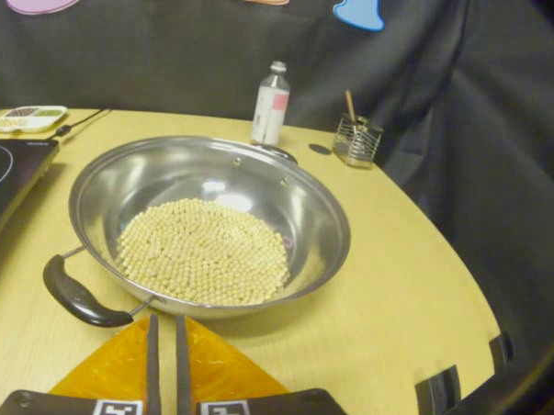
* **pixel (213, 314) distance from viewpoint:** 187 millimeters.
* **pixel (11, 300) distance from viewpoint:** 171 millimeters.
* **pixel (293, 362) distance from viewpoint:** 231 millimeters.
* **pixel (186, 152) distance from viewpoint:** 364 millimeters.
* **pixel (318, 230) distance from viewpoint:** 321 millimeters.
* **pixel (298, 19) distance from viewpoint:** 587 millimeters.
